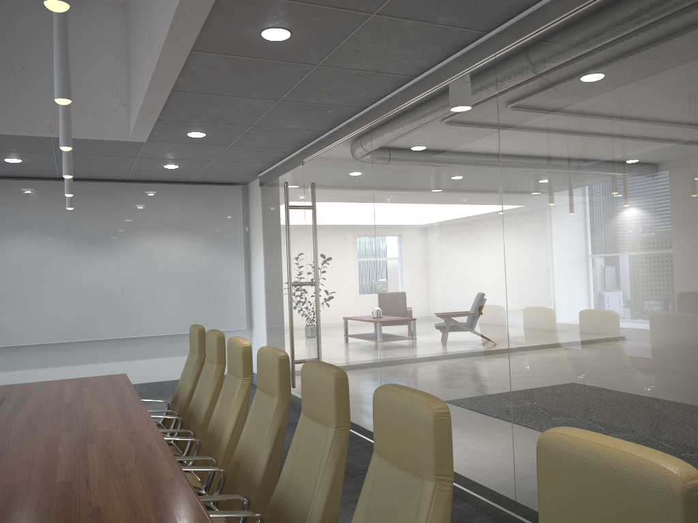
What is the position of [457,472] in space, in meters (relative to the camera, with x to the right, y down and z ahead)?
(0.87, 1.71, 4.89)

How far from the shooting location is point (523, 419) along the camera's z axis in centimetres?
414

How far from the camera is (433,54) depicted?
4.69 m

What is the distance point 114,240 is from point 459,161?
6.68m

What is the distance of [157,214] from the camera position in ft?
32.4

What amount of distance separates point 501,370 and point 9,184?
796 cm

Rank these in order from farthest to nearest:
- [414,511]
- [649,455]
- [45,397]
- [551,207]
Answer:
[45,397] > [551,207] > [414,511] > [649,455]

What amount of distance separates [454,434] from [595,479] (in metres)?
3.67

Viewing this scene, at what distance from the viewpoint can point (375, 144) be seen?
6.05 m

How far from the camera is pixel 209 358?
499 centimetres

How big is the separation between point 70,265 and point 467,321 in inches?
274

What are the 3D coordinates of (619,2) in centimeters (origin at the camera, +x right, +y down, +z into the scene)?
(149, -143, 334)

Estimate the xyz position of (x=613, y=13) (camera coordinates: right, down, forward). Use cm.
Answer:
(148, -139, 338)

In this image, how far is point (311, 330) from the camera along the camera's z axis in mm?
7844

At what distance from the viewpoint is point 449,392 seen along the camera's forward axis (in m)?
4.96

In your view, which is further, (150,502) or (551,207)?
(551,207)

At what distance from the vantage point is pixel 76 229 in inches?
368

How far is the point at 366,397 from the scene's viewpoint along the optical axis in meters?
6.39

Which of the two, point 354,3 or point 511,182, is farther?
point 511,182

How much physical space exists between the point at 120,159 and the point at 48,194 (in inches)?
74.1

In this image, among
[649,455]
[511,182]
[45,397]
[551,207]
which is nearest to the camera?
[649,455]

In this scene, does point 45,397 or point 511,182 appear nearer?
point 511,182

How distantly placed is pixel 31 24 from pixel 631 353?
6.66m
